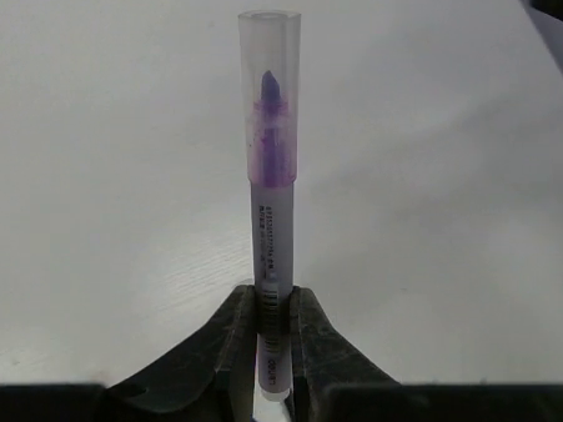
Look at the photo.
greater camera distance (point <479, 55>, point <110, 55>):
Point <479, 55>.
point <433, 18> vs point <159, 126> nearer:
Point <159, 126>.
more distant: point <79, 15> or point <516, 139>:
Point <516, 139>.
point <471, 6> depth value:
59.6 centimetres.
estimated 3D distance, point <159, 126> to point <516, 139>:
40.0 centimetres.
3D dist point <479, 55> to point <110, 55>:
41.3 centimetres.
